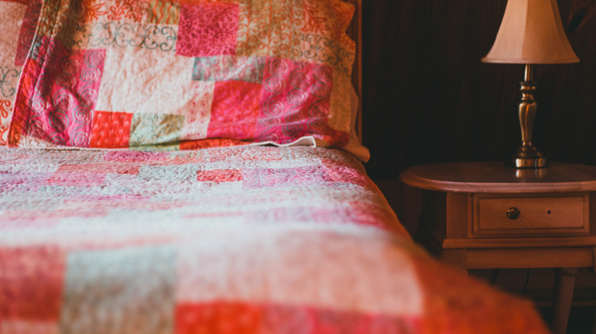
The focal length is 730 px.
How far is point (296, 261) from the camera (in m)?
1.157
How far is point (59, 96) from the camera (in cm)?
202.2
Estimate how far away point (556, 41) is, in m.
1.990
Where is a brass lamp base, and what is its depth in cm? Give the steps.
Position in the image: (526, 125)
Endpoints: (527, 64), (527, 168)
Apparent size = 168 − 64 = 104 px
Physical size ≈ 29.6 cm
Depth = focal length × physical size / apparent size = 730 × 29.6 / 104 = 207.8 cm
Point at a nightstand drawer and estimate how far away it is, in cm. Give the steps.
Position in the image: (529, 215)
Endpoints: (473, 216), (587, 213)
Apparent size = √((587 − 473)² + (216 − 213)²) = 114 px
Physical size ≈ 30.3 cm
Depth = focal length × physical size / apparent size = 730 × 30.3 / 114 = 194.0 cm
